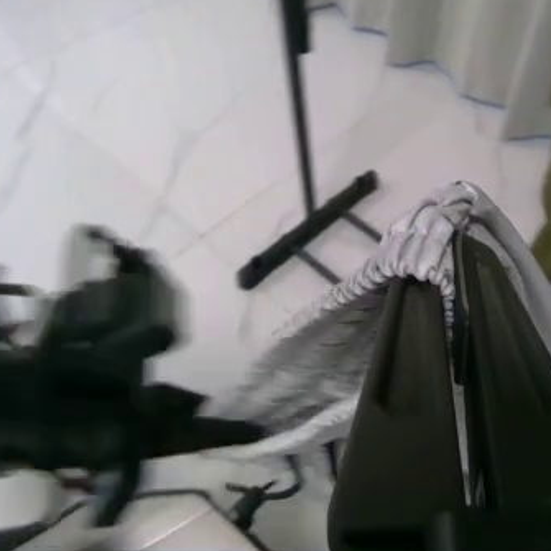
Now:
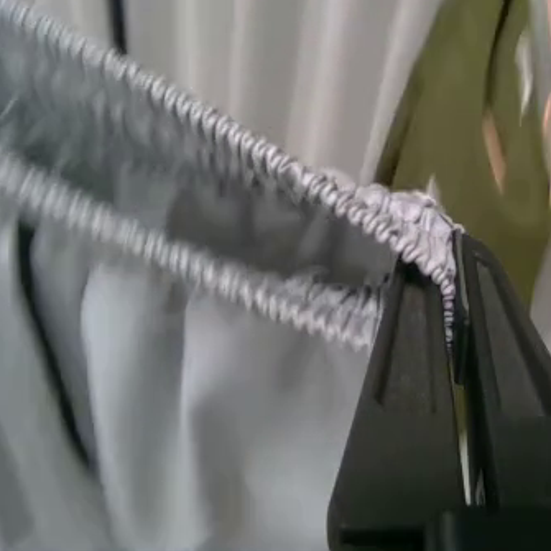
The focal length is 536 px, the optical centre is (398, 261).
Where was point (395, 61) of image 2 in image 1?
out of view
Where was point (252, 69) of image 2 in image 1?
out of view
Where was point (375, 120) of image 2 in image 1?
out of view
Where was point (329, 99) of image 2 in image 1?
out of view
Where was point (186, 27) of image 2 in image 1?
out of view
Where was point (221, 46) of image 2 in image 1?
out of view
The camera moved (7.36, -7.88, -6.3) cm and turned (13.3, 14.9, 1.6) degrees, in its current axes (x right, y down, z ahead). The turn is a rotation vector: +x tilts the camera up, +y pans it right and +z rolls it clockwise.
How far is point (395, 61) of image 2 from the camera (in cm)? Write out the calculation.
Match in image 1: out of view, so can't triangulate
Depth: about 109.7 cm
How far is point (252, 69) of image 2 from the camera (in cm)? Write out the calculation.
Match in image 1: out of view, so can't triangulate
Depth: about 129.0 cm
